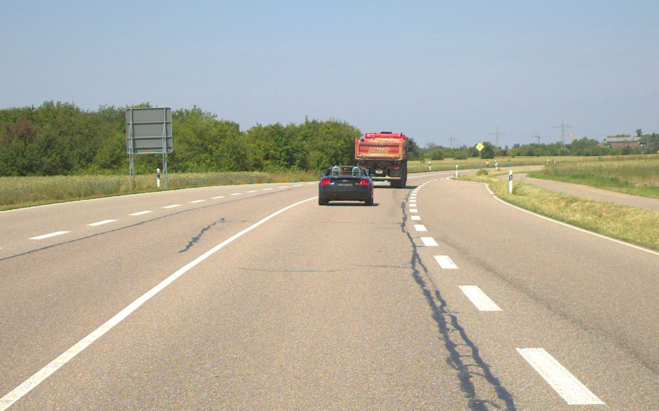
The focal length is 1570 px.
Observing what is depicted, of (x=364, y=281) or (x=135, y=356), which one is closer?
(x=135, y=356)

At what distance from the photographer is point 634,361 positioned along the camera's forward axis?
12.0m

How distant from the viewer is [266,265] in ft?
72.5

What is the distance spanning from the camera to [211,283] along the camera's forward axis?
19.0m

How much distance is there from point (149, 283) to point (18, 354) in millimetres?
6836

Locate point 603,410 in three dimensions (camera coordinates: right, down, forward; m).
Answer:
(1.69, 1.25, 9.66)

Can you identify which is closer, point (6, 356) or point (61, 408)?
point (61, 408)

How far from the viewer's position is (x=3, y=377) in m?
10.8

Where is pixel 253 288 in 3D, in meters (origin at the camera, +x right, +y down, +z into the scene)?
(-0.89, 0.96, 18.36)

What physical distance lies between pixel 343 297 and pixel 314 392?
6894 millimetres

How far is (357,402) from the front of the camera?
9822mm

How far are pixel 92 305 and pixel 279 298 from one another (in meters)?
2.18

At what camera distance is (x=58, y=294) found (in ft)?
56.7

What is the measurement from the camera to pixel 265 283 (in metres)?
19.2

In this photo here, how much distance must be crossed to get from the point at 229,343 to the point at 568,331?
3.18m

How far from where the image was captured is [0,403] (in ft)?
32.1

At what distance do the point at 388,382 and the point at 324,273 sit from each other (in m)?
10.0

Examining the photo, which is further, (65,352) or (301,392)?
(65,352)

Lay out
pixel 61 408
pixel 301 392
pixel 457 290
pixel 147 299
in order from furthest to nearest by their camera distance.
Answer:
pixel 457 290
pixel 147 299
pixel 301 392
pixel 61 408

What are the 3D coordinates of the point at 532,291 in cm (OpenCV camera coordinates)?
(236, 100, 1820)

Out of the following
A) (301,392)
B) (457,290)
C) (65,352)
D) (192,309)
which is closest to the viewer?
(301,392)

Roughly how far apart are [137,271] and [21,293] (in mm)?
3348

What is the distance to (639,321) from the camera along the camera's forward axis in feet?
49.1
